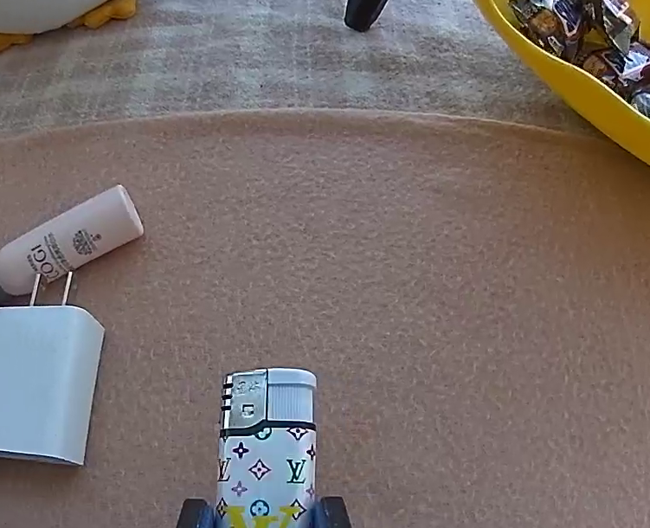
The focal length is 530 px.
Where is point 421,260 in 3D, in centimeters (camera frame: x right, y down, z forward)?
(3.3, -0.2, 18.2)

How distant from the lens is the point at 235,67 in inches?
9.24

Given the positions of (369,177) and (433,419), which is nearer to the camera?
(433,419)

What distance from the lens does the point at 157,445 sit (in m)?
0.150

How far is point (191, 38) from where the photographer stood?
0.249 metres

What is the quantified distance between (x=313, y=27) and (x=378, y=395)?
0.182m

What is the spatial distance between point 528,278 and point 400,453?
0.254 ft

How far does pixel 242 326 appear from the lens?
0.555 feet

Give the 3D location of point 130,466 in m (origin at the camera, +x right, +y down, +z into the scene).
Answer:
(-0.059, 0.060, 0.146)

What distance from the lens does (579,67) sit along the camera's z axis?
8.41 inches

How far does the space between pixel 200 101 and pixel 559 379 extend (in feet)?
0.592

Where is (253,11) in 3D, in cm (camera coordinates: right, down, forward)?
(-3.3, -13.4, 25.8)

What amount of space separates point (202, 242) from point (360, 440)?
0.087 metres

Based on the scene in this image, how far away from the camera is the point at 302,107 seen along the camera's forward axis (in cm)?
21.9

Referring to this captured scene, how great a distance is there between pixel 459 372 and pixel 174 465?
0.305ft

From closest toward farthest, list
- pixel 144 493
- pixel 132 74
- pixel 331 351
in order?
pixel 144 493 → pixel 331 351 → pixel 132 74

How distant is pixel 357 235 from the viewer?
7.35 inches

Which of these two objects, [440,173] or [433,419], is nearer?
[433,419]

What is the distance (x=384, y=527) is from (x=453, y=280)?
0.276 feet

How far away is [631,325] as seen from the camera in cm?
17.2

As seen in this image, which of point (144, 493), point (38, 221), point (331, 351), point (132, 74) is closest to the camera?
point (144, 493)

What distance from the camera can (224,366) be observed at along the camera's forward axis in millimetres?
163

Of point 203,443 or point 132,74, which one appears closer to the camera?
point 203,443
